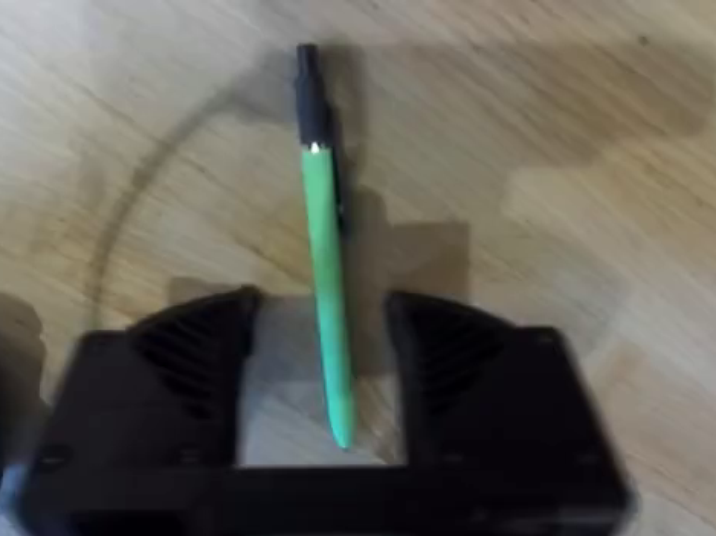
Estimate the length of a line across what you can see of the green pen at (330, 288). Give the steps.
Actual span ≈ 15.0 cm
Opposite edges: (308, 45), (345, 448)
Span in the image = sqrt((345 - 308)^2 + (448 - 45)^2) = 405 px
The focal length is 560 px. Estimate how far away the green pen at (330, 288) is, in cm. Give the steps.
Depth = focal length * actual span / span in the image = 560 * 15.0 / 405 = 20.7 cm
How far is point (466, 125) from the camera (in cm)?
20.1
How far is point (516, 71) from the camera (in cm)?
19.7
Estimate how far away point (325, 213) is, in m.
0.20
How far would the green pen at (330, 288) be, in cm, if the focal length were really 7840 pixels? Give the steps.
Depth = focal length * actual span / span in the image = 7840 * 15.0 / 405 = 290.4 cm
